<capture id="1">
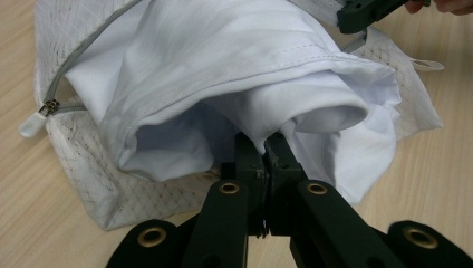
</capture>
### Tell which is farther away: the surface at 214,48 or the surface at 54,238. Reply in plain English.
For the surface at 214,48 versus the surface at 54,238, the deeper object is the surface at 54,238.

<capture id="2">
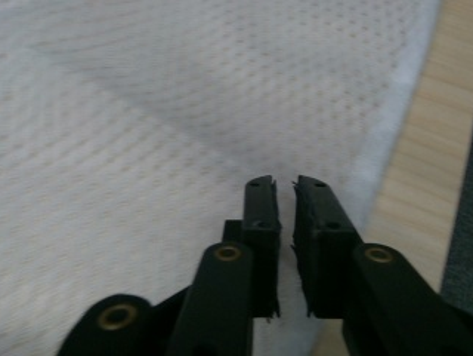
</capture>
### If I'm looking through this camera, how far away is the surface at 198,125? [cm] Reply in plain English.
The estimated depth of the surface at 198,125 from the camera is 14.2 centimeters.

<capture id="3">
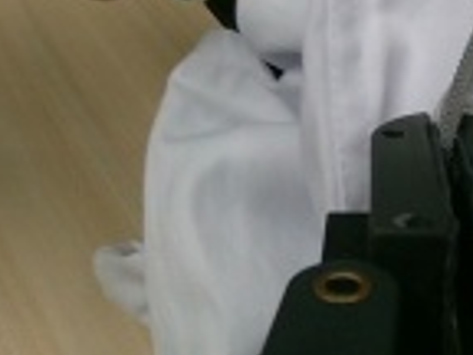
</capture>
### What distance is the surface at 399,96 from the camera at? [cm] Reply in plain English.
The distance from the camera to the surface at 399,96 is 14.3 centimeters.

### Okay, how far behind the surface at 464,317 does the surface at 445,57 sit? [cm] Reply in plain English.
Measured from the camera, the surface at 445,57 sits behind the surface at 464,317 by 6.3 centimeters.

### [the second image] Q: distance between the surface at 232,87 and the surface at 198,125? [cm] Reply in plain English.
The straight-line distance between the surface at 232,87 and the surface at 198,125 is 2.6 centimeters.

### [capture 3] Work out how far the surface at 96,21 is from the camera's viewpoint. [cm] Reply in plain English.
The picture puts the surface at 96,21 at a depth of 29.4 centimeters.

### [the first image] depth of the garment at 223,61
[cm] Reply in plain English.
Along the camera's viewing axis, the garment at 223,61 is 7.7 centimeters out.

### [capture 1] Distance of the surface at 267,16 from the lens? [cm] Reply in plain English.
The distance between the camera and the surface at 267,16 comes out to 8.3 centimeters.

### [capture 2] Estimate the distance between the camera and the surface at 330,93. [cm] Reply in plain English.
Along the camera's viewing axis, the surface at 330,93 is 15.1 centimeters out.

